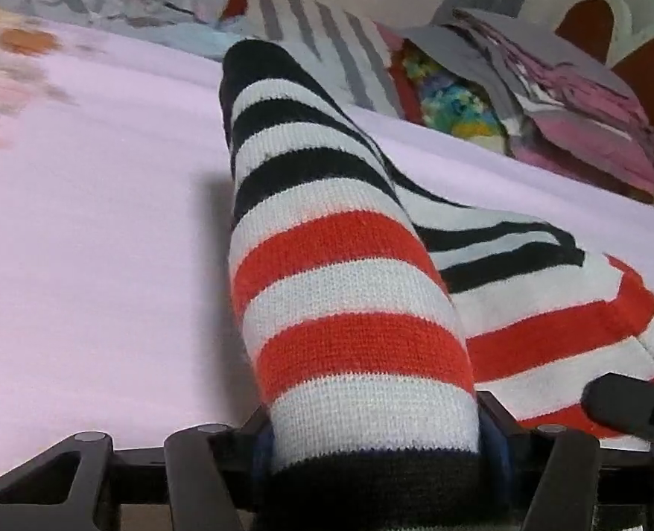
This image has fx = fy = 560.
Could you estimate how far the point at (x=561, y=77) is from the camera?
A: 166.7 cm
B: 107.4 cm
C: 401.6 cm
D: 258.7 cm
B
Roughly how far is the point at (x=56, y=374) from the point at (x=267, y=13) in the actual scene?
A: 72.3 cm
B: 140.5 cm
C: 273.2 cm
B
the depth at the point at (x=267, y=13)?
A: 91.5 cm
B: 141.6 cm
B
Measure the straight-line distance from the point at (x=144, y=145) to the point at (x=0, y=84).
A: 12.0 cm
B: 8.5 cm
A
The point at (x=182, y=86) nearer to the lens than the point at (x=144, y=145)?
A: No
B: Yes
A
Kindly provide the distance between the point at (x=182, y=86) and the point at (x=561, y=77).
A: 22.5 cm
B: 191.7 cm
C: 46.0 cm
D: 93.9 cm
D
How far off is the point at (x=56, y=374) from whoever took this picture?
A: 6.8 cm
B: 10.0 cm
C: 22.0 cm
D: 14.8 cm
C
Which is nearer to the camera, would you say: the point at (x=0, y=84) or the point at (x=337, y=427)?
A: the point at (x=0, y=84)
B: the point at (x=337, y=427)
B
